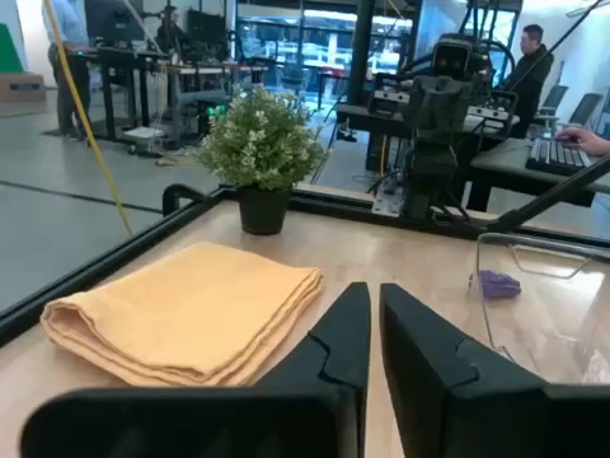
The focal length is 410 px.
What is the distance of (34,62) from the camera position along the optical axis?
5.256m

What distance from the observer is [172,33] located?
3894mm

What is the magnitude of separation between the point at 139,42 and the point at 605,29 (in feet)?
14.978

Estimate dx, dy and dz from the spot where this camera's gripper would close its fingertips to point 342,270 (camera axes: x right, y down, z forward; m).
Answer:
(0.033, 0.037, 0.453)

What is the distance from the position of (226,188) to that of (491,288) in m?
0.488

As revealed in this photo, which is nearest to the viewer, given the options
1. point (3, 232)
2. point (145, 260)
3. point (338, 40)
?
point (145, 260)

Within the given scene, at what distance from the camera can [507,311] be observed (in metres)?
0.491

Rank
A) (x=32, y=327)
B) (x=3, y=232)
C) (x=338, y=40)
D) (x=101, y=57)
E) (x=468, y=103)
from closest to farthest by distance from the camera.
(x=32, y=327) → (x=468, y=103) → (x=3, y=232) → (x=101, y=57) → (x=338, y=40)

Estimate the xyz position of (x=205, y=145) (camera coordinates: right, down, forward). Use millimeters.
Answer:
(-136, -115, 582)

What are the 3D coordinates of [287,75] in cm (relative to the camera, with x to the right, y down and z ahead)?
(-17.5, -164.3, 446.1)

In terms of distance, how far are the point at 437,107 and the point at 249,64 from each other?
14.318ft

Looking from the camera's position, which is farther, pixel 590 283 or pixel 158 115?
pixel 158 115

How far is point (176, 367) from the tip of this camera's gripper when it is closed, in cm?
27.3

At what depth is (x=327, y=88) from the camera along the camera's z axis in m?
4.356

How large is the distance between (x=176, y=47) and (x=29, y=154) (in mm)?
1571

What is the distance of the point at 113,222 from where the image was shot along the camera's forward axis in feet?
8.397

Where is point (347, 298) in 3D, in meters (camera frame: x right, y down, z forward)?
(0.010, 0.016, 0.094)

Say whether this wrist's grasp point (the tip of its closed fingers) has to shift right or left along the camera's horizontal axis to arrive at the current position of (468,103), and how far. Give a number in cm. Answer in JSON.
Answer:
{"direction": "right", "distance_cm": 18.6}

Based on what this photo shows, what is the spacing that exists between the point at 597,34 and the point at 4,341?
5.209 metres

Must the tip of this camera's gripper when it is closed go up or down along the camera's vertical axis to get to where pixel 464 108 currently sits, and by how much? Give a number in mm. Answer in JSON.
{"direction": "up", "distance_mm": 171}

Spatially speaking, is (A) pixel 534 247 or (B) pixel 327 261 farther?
(A) pixel 534 247

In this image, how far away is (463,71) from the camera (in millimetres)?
519

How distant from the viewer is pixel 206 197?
72.2cm

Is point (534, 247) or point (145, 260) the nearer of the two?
point (145, 260)

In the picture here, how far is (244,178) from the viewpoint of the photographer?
55.7 centimetres

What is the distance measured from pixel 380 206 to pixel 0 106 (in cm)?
615.3

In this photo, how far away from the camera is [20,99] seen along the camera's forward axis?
5.421 m
